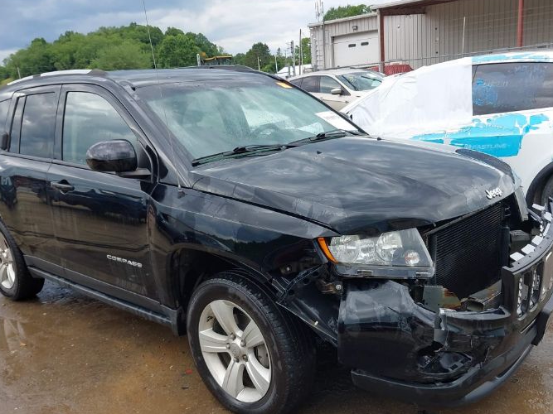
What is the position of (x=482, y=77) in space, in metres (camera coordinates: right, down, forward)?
(2.11, -1.33, 5.91)

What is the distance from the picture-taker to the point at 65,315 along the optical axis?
486 cm

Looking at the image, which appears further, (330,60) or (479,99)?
(330,60)

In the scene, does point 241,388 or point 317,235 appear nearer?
point 317,235

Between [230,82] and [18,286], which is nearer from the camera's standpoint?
[230,82]

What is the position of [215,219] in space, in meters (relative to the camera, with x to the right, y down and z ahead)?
(-0.31, 0.06, 2.92)

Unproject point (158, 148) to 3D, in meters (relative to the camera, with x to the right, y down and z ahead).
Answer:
(-0.68, -0.34, 3.32)

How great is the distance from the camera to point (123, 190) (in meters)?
3.49

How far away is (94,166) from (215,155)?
70 centimetres

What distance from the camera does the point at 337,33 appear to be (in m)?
27.3

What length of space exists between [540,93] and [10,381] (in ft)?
17.0

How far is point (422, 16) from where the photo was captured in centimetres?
2382

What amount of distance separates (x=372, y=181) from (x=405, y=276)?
583 millimetres

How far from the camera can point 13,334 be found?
457 centimetres

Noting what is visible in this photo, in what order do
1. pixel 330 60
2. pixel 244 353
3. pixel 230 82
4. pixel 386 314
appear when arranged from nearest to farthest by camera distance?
pixel 386 314
pixel 244 353
pixel 230 82
pixel 330 60

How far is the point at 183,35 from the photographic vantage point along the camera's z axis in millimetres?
5606

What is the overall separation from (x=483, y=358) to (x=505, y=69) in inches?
162

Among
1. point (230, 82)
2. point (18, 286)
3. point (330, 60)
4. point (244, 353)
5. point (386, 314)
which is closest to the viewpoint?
point (386, 314)

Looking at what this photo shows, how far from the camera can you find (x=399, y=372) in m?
2.48

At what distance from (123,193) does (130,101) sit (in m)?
0.57

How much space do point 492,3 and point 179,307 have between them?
21954mm

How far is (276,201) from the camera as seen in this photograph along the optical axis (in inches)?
109

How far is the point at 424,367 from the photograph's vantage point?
2448 millimetres
